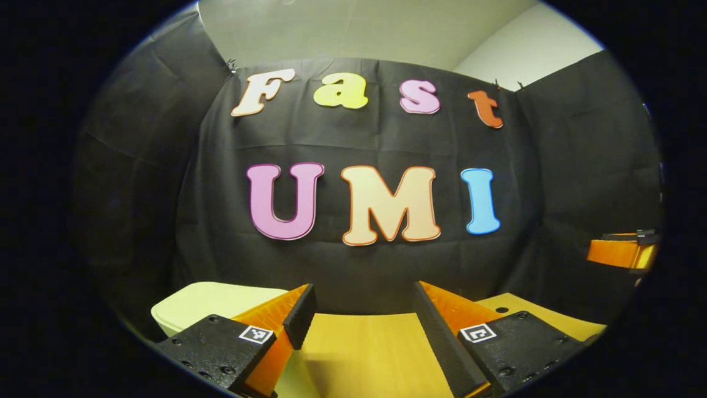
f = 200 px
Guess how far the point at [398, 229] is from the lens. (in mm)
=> Its depth is about 651 millimeters.
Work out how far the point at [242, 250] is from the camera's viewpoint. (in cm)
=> Close to 66.3 centimeters.
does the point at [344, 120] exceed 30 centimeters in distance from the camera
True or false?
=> True.
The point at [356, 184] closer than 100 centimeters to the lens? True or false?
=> True.
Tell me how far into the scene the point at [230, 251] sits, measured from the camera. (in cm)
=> Estimated at 66.6 centimeters.
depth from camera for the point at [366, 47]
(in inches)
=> Its depth is about 62.1 inches.
